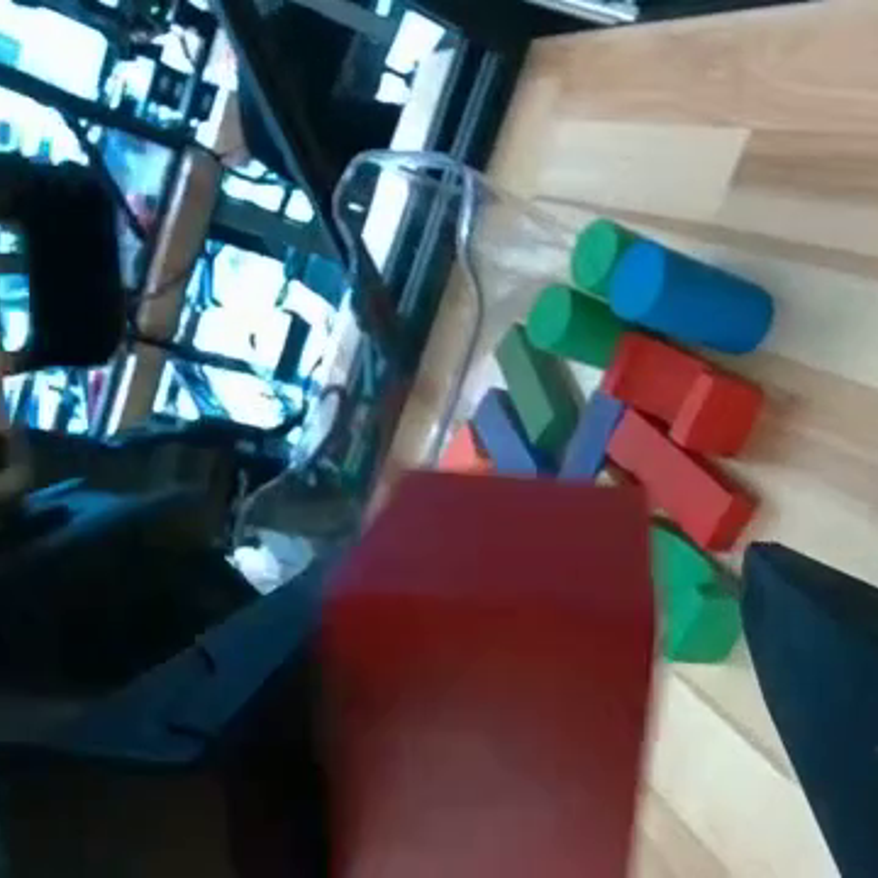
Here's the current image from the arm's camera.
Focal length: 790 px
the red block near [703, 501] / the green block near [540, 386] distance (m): 0.123
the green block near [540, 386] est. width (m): 0.032
